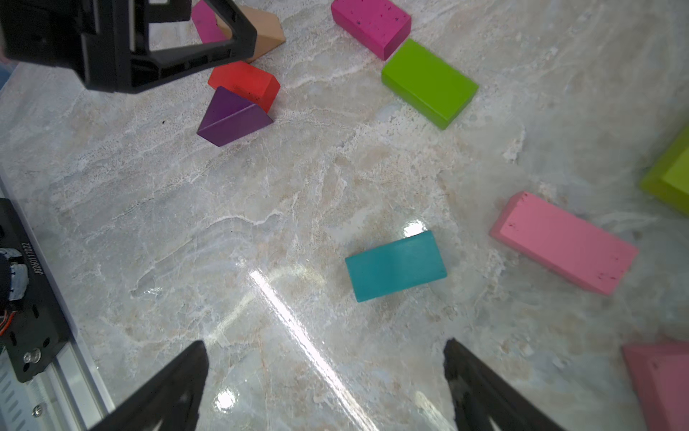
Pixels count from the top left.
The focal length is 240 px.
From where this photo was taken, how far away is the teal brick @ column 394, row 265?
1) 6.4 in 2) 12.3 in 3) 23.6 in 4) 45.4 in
1)
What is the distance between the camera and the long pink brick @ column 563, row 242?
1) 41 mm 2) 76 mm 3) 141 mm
3)
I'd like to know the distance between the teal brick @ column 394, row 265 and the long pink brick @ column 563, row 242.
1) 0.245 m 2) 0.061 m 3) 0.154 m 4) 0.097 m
4)
